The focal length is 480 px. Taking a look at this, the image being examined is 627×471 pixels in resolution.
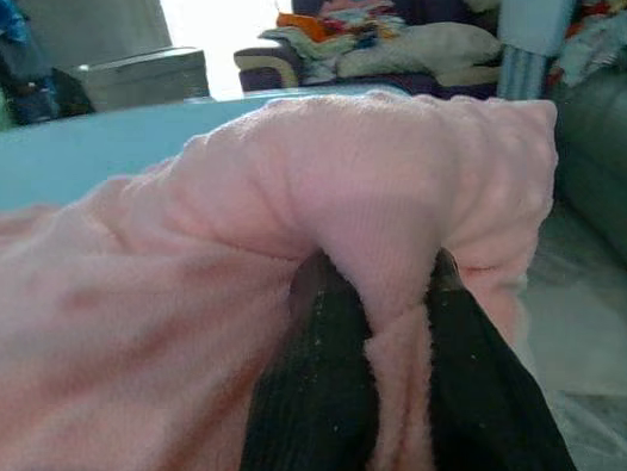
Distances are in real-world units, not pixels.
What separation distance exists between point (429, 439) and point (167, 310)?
0.191 ft

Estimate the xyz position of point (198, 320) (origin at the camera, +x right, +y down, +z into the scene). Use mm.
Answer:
(-23, 17, 97)

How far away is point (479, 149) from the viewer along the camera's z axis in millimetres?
110

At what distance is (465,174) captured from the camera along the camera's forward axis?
0.10 meters

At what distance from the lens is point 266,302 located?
100 mm

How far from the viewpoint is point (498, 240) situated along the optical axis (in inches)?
4.70

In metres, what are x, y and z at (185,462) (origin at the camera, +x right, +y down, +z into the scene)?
(-0.020, 0.036, 0.076)

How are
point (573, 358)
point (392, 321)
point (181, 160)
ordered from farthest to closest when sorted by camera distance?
point (573, 358), point (181, 160), point (392, 321)

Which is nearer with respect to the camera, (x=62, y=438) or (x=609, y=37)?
(x=62, y=438)

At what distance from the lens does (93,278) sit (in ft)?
0.35

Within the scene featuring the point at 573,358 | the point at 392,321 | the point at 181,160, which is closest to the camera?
the point at 392,321

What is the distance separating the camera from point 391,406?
60 millimetres

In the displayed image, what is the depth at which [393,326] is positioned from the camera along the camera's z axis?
0.07 metres

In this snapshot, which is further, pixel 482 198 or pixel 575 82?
pixel 575 82

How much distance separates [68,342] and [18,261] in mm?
48

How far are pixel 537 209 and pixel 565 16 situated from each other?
1.24m

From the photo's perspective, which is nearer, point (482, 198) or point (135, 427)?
point (135, 427)

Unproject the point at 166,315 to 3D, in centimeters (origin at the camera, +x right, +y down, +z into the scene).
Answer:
(-2.9, 1.6, 9.6)

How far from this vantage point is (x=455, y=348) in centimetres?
6.1

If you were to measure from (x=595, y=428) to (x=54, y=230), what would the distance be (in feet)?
3.06

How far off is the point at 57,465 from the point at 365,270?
57 mm

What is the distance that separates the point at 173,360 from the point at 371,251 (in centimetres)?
4.4

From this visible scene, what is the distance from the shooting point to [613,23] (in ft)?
3.36
